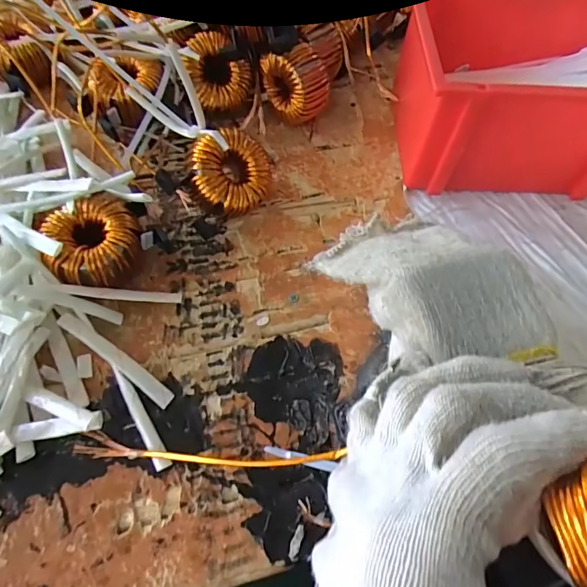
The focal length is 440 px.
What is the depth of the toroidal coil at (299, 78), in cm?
43.3
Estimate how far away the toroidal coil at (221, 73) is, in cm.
41.9
